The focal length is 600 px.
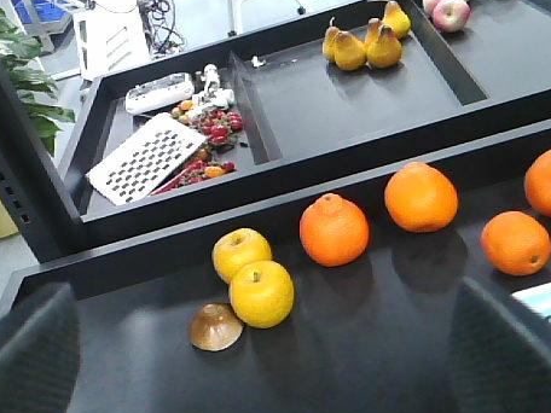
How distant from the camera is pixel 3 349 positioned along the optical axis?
91 millimetres

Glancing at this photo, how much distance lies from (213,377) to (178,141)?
1.835 ft

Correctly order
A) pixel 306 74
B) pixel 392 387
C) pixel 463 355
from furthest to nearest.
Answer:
pixel 306 74 > pixel 392 387 > pixel 463 355

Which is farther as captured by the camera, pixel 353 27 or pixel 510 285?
pixel 353 27

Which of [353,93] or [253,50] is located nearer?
[353,93]

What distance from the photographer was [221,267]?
0.804 metres

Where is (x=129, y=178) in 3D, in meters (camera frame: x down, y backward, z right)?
(-0.054, -1.138, -0.277)

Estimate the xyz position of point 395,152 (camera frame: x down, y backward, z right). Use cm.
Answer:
(-8.5, -94.9, 19.0)

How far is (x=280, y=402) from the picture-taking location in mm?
666

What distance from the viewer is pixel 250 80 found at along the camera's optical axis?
1.409 m

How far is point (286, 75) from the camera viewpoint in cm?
139.9

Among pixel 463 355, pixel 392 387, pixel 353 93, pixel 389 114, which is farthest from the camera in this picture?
pixel 353 93

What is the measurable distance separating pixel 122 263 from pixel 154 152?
0.345 m

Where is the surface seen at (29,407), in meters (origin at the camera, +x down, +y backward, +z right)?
(0.033, -0.100, -0.040)

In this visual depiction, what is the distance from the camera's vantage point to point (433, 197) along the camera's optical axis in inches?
30.65

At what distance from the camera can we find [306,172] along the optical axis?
94.9 centimetres

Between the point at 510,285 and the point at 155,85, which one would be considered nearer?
the point at 510,285

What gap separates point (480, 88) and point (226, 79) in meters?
0.632

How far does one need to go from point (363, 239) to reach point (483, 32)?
752 millimetres

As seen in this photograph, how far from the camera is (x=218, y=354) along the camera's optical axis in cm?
74.4

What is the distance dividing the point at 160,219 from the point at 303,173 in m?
0.242

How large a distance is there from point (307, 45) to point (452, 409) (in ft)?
3.597

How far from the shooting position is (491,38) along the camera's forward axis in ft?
4.200
